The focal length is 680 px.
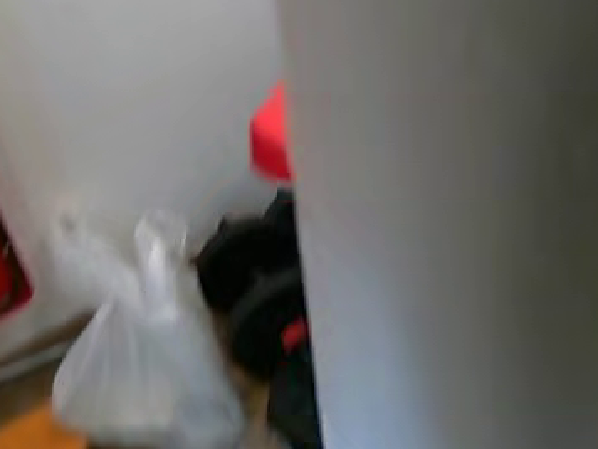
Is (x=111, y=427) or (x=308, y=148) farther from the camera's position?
(x=111, y=427)

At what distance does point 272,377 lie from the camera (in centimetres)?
101.0

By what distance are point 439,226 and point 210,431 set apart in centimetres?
97.2

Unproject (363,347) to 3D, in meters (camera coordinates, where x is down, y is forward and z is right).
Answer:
(0.008, 0.044, 0.004)

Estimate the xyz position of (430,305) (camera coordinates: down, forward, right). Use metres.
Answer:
(0.005, 0.038, 0.008)

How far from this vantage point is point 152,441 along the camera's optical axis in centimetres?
97.7

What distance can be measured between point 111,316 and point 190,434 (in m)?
0.191

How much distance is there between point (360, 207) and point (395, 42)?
10mm

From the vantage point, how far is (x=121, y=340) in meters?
0.967

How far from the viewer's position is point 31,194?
0.990m

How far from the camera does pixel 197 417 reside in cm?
95.9

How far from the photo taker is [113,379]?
3.187 feet

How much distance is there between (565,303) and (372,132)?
0.046 ft

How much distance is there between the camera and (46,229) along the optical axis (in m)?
1.024

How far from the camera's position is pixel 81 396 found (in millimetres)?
978

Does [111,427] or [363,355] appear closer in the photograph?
[363,355]

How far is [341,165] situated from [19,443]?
1.083 m

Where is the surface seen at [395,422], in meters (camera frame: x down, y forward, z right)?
(0.013, 0.044, 0.006)

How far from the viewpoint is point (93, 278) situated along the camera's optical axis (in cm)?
98.2

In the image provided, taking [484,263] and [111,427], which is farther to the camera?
[111,427]
